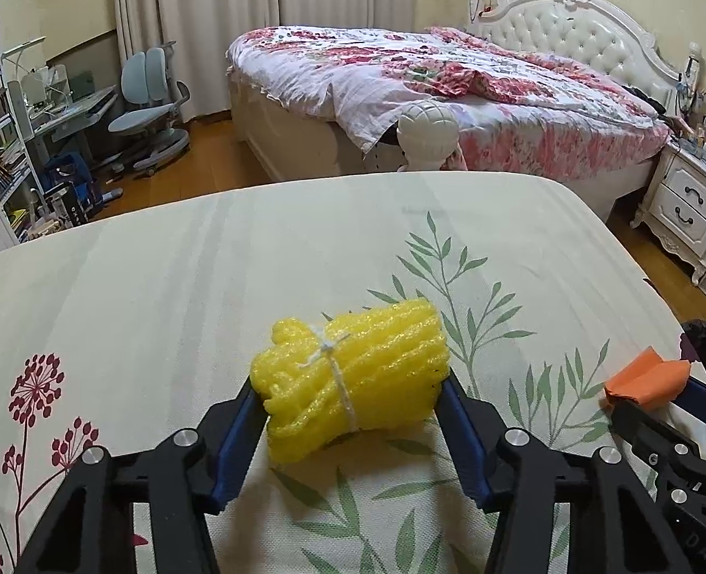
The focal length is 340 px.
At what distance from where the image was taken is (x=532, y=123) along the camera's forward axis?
55.3cm

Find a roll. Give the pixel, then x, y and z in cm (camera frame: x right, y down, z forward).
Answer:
[354,373], at (0.0, 2.5, 9.5)

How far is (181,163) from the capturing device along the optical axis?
1.79 metres

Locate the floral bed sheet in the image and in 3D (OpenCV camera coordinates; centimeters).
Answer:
[190, 275], at (-9.9, -0.7, 18.8)

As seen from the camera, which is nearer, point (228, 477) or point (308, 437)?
point (228, 477)

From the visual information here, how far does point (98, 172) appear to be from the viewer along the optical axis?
5.682ft

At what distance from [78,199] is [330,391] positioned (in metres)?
1.73

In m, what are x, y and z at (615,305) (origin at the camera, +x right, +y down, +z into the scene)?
(0.173, 0.012, 0.171)

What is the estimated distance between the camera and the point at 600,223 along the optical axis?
24.2 centimetres

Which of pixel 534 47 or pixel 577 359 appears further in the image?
pixel 534 47

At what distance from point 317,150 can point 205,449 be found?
0.81m

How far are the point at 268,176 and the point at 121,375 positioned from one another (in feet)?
5.23

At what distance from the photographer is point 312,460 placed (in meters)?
0.12

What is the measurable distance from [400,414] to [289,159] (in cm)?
112.0

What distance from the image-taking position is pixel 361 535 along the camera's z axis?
0.315 feet

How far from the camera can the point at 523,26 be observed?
1.65 m

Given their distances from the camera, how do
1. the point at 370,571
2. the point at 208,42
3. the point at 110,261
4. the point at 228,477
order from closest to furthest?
1. the point at 228,477
2. the point at 370,571
3. the point at 110,261
4. the point at 208,42

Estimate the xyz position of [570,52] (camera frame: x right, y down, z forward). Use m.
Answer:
(1.424, -1.543, 1.445)

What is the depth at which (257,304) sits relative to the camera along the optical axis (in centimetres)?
17.2
